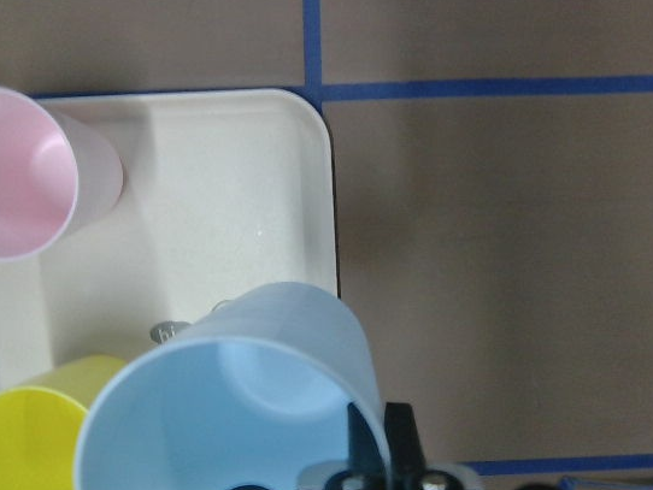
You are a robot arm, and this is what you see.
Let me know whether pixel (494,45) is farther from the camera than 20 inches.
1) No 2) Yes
1)
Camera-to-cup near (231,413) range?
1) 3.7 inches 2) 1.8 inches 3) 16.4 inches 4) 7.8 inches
4)
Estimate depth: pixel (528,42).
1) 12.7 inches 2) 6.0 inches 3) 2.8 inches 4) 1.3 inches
1)
